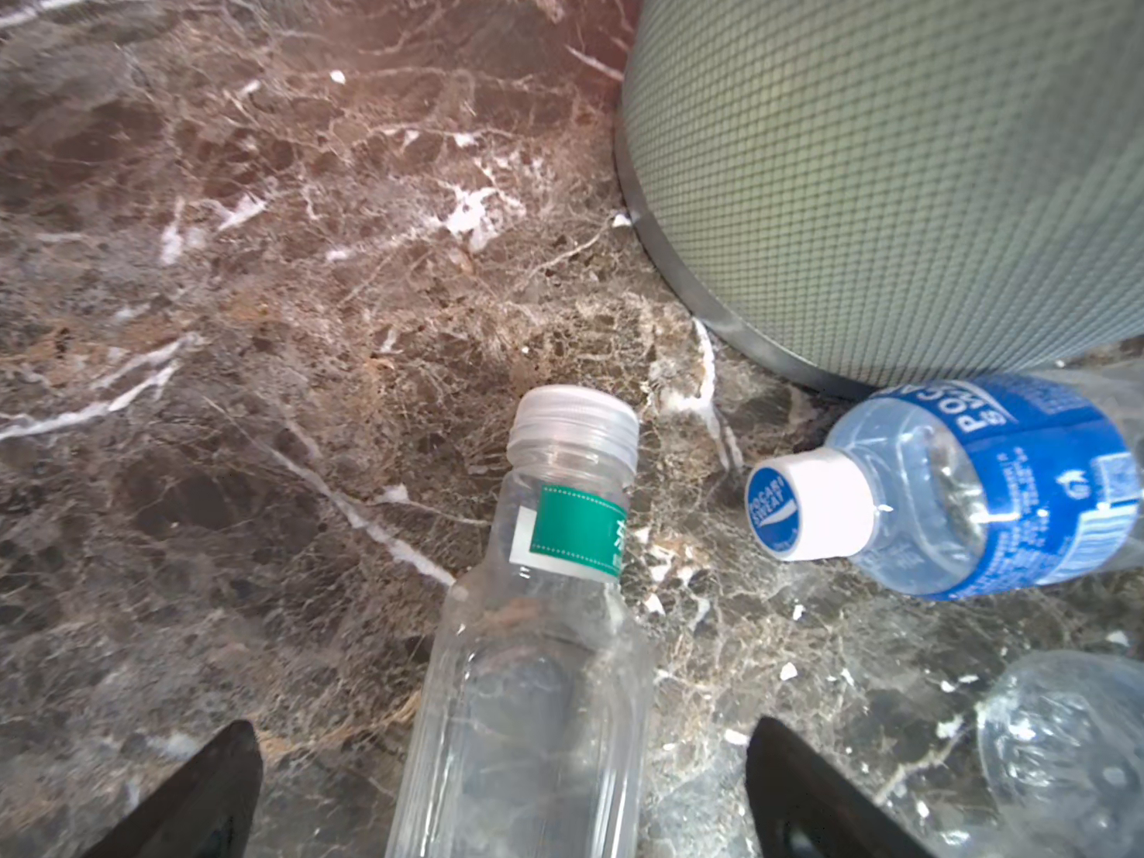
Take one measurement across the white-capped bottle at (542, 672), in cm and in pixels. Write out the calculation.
Real size ≈ 7.6 cm
Edges: (433, 649), (650, 695)
Size in pixels = √((650 - 433)² + (695 - 649)²) = 222 px
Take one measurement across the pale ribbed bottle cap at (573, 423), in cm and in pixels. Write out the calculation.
Real size ≈ 3.8 cm
Edges: (516, 414), (638, 435)
Size in pixels = √((638 - 516)² + (435 - 414)²) = 124 px
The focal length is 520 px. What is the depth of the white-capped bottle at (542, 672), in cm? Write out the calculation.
Depth = focal length · real size / size in pixels = 520 · 7.6 / 222 = 17.8 cm
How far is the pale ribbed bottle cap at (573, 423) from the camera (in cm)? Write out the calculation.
Depth = focal length · real size / size in pixels = 520 · 3.8 / 124 = 15.9 cm
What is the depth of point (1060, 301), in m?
0.144
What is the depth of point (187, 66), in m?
0.223
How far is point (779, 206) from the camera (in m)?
0.158
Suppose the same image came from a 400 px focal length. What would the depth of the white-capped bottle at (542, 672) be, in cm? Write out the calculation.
Depth = focal length · real size / size in pixels = 400 · 7.6 / 222 = 13.7 cm
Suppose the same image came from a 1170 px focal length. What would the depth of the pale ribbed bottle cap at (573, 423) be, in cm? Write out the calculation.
Depth = focal length · real size / size in pixels = 1170 · 3.8 / 124 = 35.9 cm
